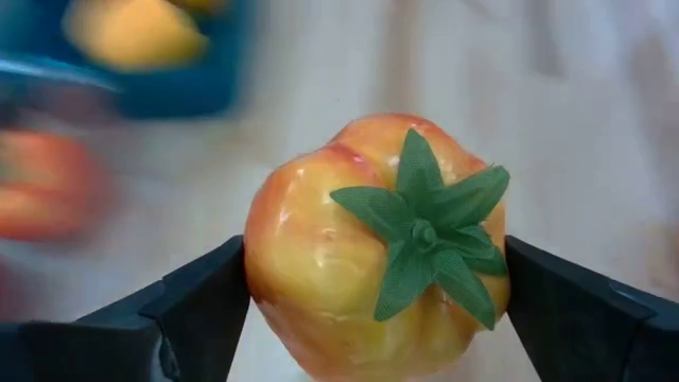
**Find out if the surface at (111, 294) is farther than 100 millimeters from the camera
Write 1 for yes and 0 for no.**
1

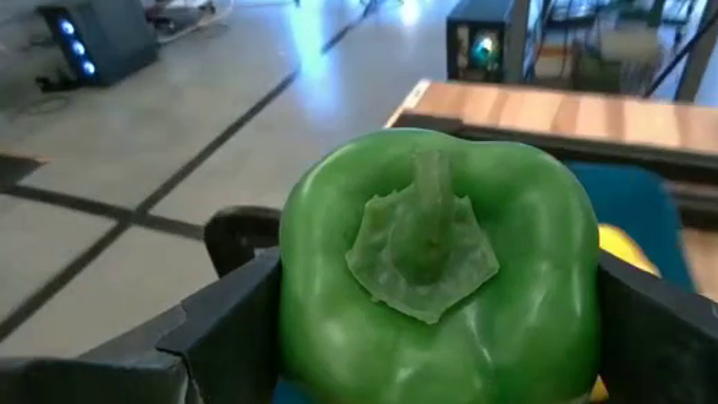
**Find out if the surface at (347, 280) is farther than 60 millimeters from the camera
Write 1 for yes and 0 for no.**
1

